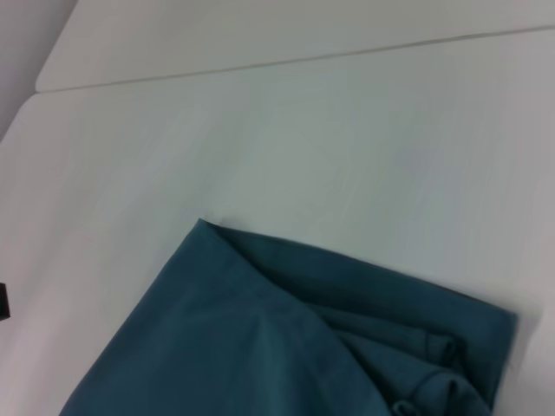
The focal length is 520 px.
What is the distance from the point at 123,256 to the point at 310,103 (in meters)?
0.20

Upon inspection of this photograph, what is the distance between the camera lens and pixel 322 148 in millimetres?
363

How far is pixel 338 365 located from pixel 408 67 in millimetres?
203

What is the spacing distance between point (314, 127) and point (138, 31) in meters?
0.33

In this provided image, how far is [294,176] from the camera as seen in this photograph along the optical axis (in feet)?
1.20

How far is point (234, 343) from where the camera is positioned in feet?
1.02

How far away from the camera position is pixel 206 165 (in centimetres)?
42.5

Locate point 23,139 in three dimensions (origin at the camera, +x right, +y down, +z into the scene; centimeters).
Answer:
(-31.5, -8.6, 64.5)

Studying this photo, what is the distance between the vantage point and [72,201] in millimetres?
517

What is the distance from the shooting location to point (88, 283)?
17.45 inches

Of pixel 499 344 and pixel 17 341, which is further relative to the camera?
pixel 17 341

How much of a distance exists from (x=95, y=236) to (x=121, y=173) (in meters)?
0.06

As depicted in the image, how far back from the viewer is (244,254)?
353 millimetres

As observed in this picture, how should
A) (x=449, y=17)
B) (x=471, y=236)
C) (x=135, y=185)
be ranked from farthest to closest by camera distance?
1. (x=135, y=185)
2. (x=449, y=17)
3. (x=471, y=236)

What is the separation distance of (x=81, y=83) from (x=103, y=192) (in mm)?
198

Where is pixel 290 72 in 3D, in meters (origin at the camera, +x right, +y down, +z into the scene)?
(0.006, -0.110, 0.418)

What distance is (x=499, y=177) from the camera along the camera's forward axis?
0.924ft

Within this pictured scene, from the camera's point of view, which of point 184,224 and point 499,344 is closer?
point 499,344

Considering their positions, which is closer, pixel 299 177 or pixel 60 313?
pixel 299 177

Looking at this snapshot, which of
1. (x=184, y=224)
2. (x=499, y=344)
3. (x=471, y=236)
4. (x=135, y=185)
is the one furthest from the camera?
(x=135, y=185)

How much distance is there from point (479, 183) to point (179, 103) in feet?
0.98

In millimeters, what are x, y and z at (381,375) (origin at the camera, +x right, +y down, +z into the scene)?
(46, 78, 249)

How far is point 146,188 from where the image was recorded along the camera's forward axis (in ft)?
1.50
